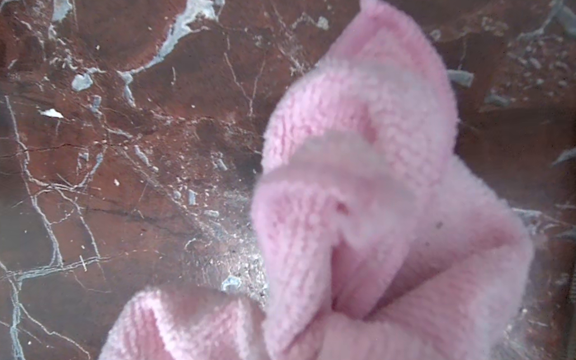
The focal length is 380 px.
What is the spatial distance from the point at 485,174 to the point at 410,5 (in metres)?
0.06

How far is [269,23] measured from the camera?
146 millimetres

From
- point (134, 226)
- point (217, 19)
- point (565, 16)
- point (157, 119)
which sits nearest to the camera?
point (565, 16)

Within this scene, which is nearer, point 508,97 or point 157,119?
point 508,97

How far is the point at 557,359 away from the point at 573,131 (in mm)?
82

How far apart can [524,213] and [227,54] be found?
0.412ft

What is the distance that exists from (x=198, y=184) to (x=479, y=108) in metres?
0.12

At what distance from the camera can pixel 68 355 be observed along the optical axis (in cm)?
24.8

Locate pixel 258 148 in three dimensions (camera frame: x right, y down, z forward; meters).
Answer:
(-0.012, -0.013, 0.162)

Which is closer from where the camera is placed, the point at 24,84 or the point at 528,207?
the point at 528,207

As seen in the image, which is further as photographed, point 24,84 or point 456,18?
point 24,84

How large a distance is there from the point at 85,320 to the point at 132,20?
0.555 feet

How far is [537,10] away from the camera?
116 mm

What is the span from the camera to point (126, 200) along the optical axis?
19.6 centimetres

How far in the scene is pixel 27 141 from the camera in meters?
0.21

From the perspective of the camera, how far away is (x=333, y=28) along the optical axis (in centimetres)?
13.9

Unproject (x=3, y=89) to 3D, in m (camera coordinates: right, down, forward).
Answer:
(-0.152, -0.045, 0.206)

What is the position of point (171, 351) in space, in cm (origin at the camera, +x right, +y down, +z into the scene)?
(-3.1, 4.2, 10.0)

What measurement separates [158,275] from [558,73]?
19.2cm

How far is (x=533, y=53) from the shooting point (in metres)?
0.12

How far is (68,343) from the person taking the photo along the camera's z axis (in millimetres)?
245

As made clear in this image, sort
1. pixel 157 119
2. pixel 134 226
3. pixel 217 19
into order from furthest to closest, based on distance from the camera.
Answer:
pixel 134 226, pixel 157 119, pixel 217 19

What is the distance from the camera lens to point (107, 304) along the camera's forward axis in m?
0.22
